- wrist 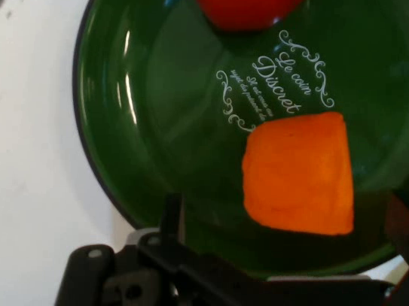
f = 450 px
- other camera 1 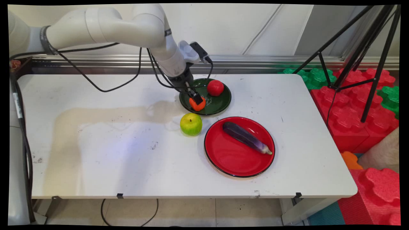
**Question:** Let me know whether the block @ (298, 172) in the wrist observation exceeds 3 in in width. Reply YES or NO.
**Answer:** NO

